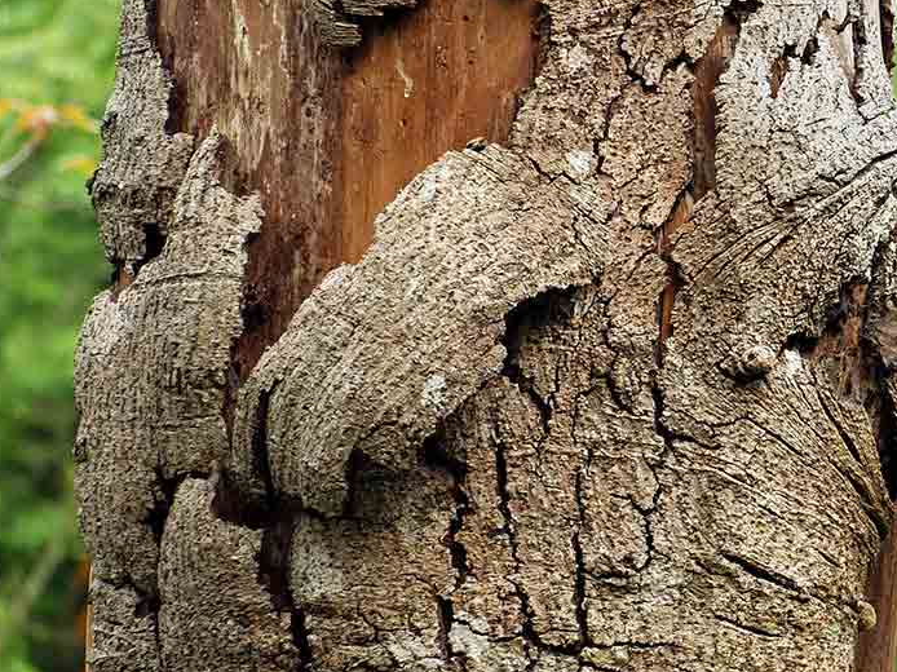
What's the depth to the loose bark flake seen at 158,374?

approximately 1.027 m

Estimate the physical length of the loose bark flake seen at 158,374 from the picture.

approximately 0.200 m

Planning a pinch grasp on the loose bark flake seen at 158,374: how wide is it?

approximately 0.067 m

